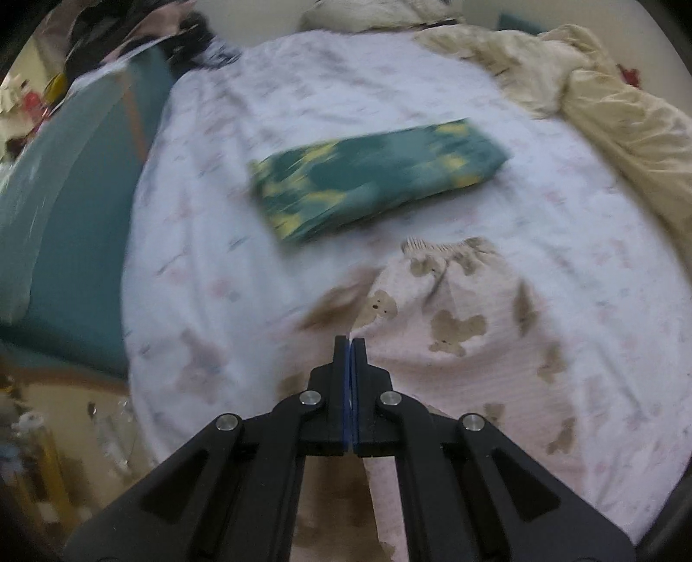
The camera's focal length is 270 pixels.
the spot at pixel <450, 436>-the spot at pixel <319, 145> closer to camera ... spot at pixel <450, 436>
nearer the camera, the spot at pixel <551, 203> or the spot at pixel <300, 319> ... spot at pixel <300, 319>
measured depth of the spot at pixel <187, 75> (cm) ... 54.0
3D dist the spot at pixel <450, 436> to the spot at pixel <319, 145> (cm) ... 30.2
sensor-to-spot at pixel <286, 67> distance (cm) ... 51.6
